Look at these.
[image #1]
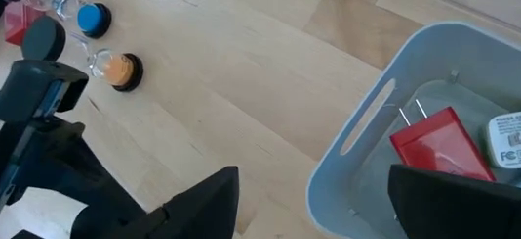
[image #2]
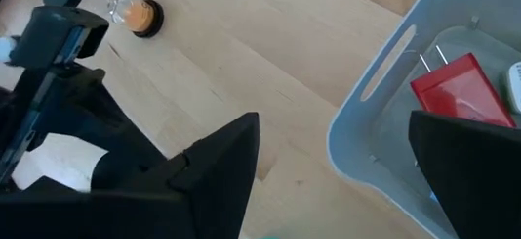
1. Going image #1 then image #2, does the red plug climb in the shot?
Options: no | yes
yes
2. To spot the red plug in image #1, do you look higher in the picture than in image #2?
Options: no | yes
no
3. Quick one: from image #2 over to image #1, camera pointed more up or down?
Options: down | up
up
